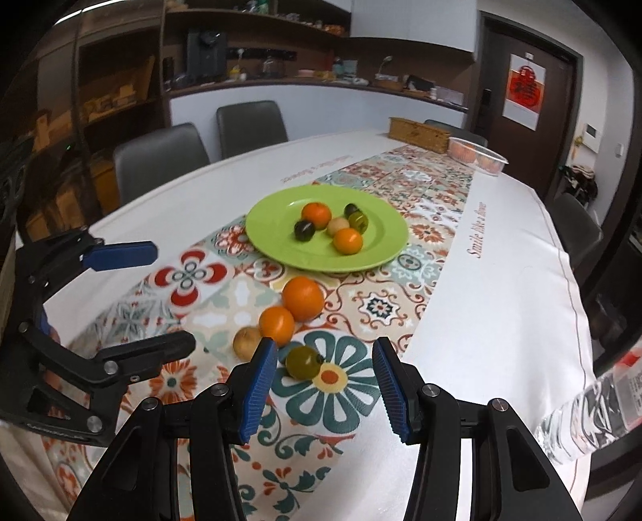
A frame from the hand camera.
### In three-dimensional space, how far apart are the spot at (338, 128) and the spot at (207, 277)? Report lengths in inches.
71.5 in

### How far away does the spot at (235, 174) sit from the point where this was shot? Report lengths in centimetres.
50.5 cm

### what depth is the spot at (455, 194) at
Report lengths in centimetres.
50.4 cm

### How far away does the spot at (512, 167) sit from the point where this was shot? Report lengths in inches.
63.3 in

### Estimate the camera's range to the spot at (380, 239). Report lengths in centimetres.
31.5 cm

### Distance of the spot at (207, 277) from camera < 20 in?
yep

